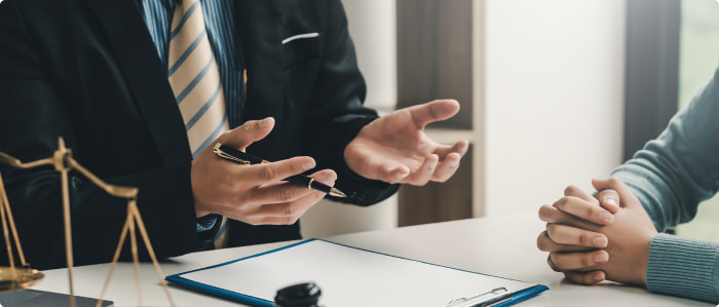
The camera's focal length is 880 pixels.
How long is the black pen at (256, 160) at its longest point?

About 0.133 m.

